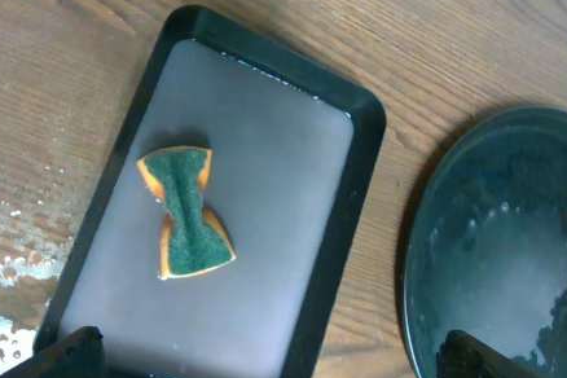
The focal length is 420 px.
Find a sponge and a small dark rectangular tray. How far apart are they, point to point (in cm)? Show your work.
Sponge: at (196, 246), depth ≈ 29.6 cm
Small dark rectangular tray: at (196, 25), depth ≈ 31.8 cm
Difference across the image ≈ 16.5 cm
Depth difference = 31.8 - 29.6 = 2.2 cm
Distance = √(difference across the image² + depth difference²) = √(16.5² + 2.2²) = 16.6 cm
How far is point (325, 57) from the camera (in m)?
0.375
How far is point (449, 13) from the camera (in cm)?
42.6
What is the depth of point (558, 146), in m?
0.454
